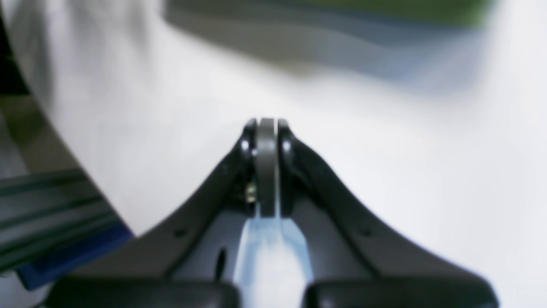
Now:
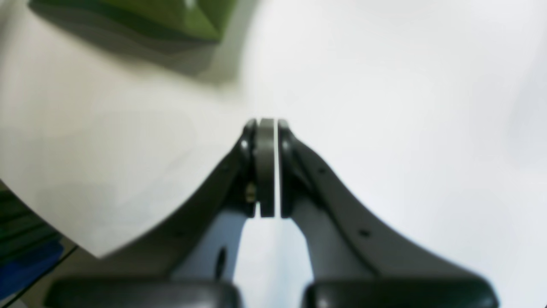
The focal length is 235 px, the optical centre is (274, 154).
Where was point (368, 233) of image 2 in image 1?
on the gripper
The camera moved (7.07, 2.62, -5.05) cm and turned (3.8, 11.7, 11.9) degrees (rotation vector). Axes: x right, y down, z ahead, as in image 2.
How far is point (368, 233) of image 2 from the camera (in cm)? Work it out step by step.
In image 1: it moves with the camera, so can't triangulate
Depth by eye ≈ 5.9 cm
